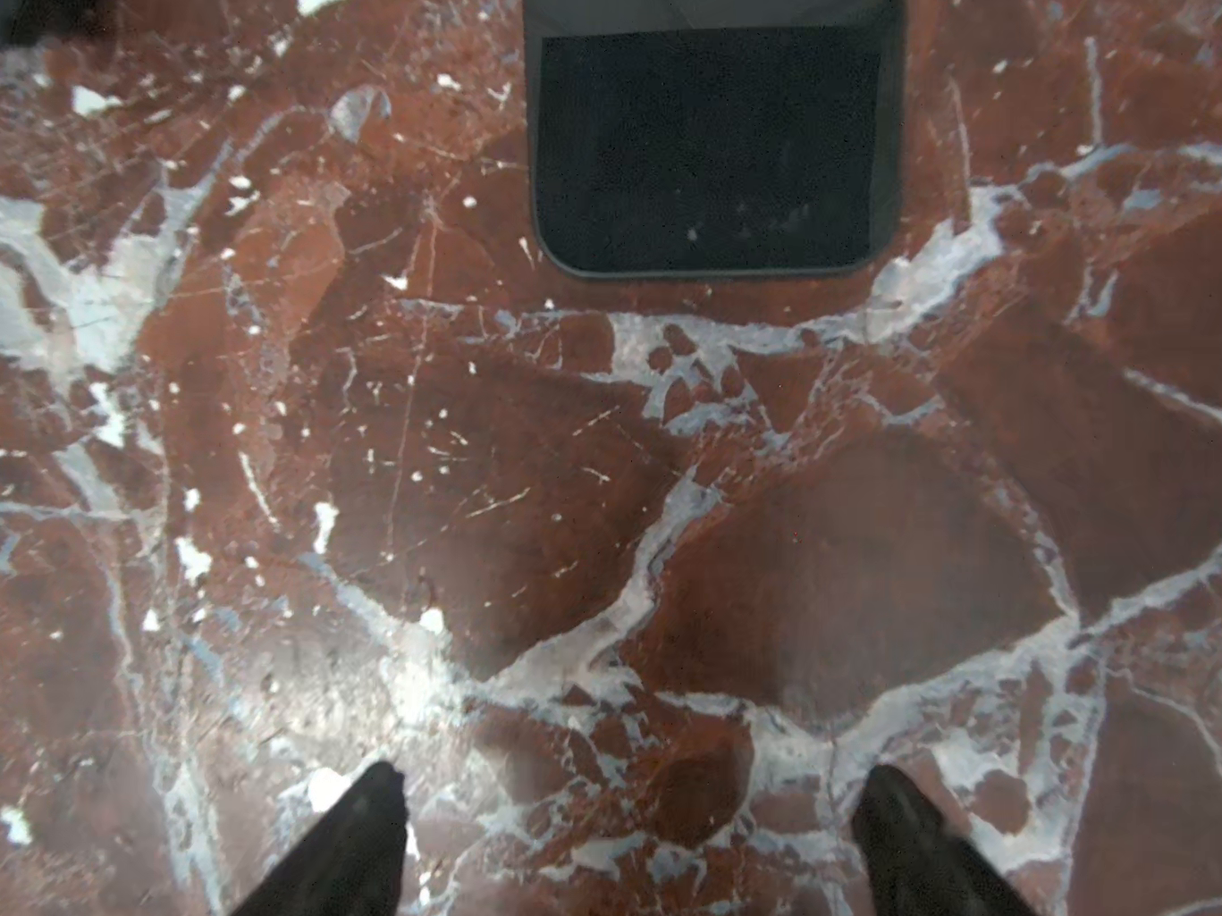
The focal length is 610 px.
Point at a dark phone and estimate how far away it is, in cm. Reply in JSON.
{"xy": [715, 24], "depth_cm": 11.5}
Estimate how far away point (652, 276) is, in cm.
12.0
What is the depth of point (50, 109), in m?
0.119
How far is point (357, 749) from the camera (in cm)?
12.9
